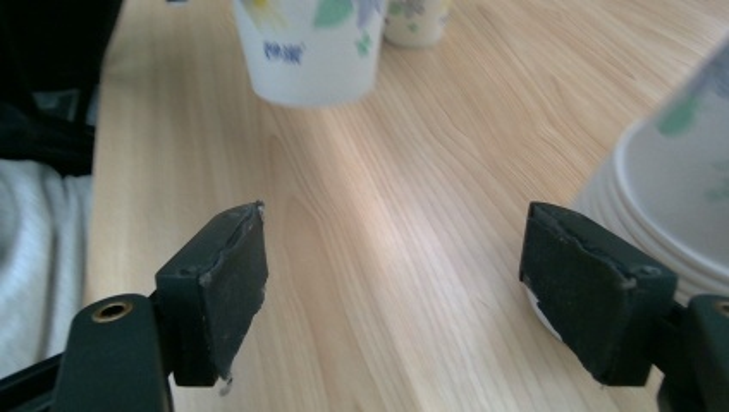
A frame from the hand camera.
Of the spot at pixel (487, 177) and the single paper cup near (416, 19), the lower depth value goes to the spot at pixel (487, 177).
The distance from the camera to the spot at pixel (375, 151) is 257 millimetres.
The Euclidean distance from the spot at pixel (375, 151) to the single paper cup near (416, 19) measures 125 millimetres.
